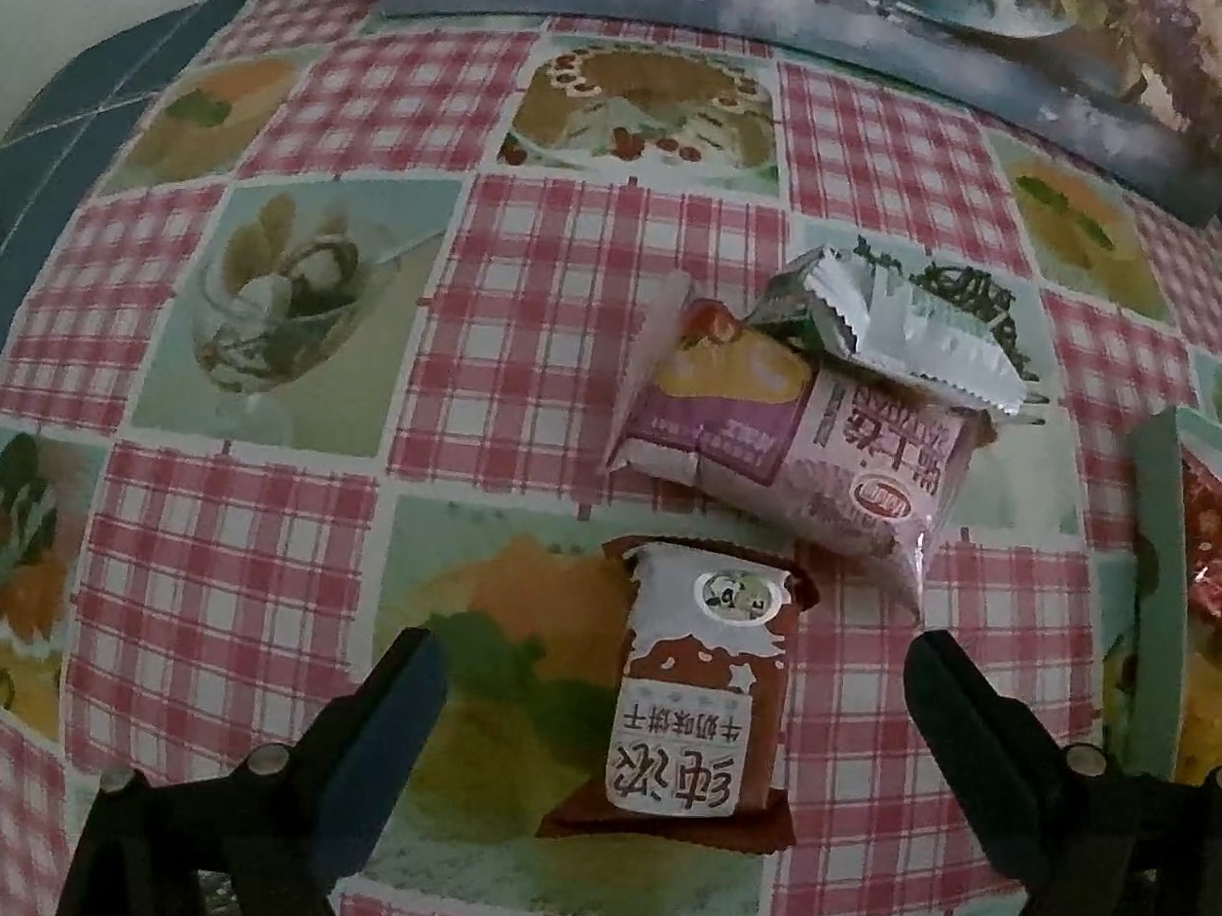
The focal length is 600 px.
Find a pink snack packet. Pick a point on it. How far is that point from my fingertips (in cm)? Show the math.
Where the fingertips would meet: pixel (669, 625), depth ≈ 13.1 cm
Pink snack packet: pixel (828, 455), depth ≈ 14.2 cm
Ahead = object depth − fingertip depth = 14.2 − 13.1 = 1.1 cm
Right of the fingertips ≈ 3.9 cm
Down from the fingertips ≈ -3.8 cm
Straight-line distance = √(ahead² + right² + down²) = √(1.1² + 3.9² + (-3.8)²) = 5.6 cm
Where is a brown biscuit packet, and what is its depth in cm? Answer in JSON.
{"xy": [714, 612], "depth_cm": 13.5}
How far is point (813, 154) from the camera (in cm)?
22.9
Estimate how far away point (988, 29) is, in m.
0.228
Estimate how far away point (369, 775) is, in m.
0.075
